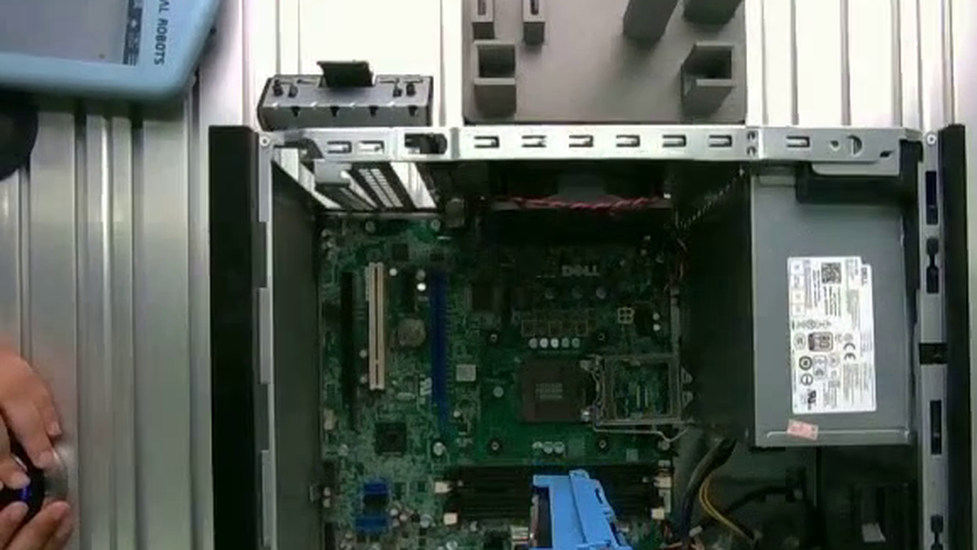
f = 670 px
Between the motherboard and the grey power-supply box, the lens is nearest to the grey power-supply box.
The grey power-supply box seen at (806, 324) lies at a distance from the motherboard seen at (491, 361) of about 8.4 inches.
